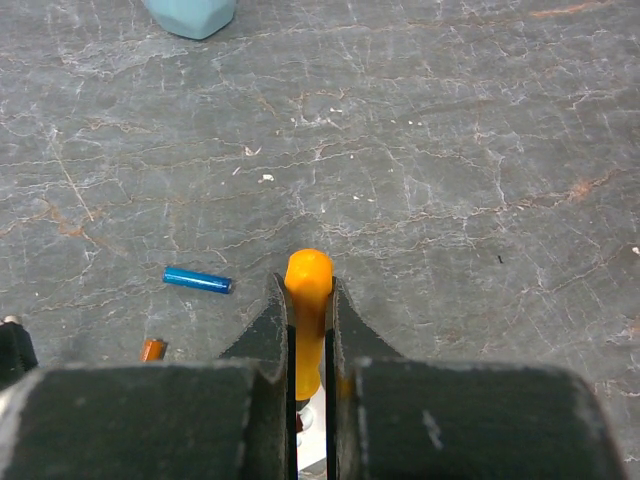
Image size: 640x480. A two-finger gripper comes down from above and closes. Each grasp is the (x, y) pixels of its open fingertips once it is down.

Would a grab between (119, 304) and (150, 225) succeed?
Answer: No

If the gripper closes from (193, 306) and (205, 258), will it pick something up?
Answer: Yes

